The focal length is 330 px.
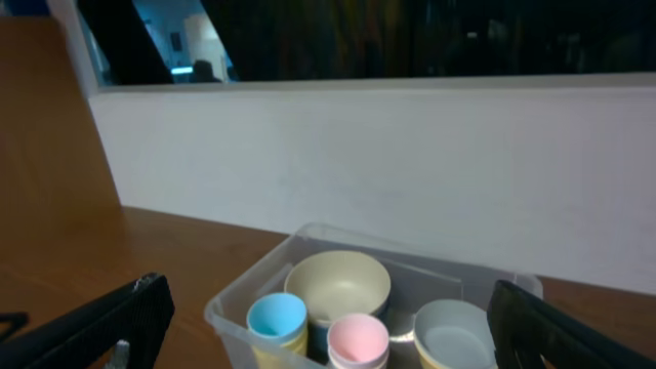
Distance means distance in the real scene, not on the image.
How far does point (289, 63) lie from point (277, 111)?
4.42 inches

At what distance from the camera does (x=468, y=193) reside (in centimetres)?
62.2

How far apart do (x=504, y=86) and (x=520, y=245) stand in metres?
0.29

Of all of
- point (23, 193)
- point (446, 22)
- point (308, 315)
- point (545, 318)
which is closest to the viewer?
point (545, 318)

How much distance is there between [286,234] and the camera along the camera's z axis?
34.13 inches

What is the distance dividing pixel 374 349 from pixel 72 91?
3.624 feet

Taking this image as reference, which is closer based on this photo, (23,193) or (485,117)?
(485,117)

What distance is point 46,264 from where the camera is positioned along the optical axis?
0.82 meters

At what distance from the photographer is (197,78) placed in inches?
34.16

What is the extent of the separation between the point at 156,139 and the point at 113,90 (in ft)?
0.67

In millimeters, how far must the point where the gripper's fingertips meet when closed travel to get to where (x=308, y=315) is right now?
361

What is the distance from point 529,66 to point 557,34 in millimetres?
57

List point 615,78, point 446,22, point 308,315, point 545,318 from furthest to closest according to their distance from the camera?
point 446,22 → point 615,78 → point 308,315 → point 545,318

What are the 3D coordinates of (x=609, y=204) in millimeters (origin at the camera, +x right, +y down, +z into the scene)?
(459, 34, 532)

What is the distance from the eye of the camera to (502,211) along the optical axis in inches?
23.94

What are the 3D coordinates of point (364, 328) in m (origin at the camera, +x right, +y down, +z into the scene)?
(0.051, 0.187, 0.427)

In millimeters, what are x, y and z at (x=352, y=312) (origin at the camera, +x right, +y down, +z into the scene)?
(46, 218, 562)

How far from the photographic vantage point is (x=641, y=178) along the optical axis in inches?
19.73

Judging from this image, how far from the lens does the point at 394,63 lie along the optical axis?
0.65 m

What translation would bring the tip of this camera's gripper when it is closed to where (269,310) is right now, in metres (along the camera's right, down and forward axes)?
(-0.075, 0.136, 0.353)

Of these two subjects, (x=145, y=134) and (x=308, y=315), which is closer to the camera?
(x=308, y=315)

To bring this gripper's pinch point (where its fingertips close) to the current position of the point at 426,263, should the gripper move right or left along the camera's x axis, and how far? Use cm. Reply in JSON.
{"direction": "right", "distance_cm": 15.9}

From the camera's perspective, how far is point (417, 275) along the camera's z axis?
53.1 centimetres

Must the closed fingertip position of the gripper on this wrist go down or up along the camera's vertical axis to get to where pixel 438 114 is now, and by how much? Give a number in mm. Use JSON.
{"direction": "up", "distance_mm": 158}

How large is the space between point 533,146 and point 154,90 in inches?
35.57

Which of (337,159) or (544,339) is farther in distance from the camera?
(337,159)

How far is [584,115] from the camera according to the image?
0.50m
